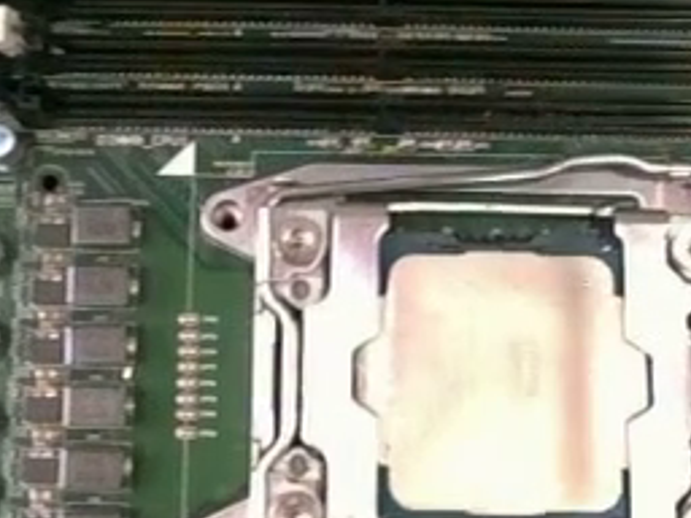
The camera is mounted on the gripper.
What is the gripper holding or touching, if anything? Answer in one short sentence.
No gripper is visible in the photo, and nothing is seen being held or touched.
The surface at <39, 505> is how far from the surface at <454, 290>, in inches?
3.1 inches
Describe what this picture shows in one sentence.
A close-up of a green computer circuit board shows a processor in a metal socket frame, with long dark slots along the top and a column of grey square components on the left.
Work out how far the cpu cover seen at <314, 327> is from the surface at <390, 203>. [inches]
1.0 inches
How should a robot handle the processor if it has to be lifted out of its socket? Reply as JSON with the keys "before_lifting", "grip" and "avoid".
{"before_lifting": "release the wire levers and open the metal frame", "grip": "hold it gently by its edges and lift straight up", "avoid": "touching the contacts underneath or the socket, tilting it, or building up static"}
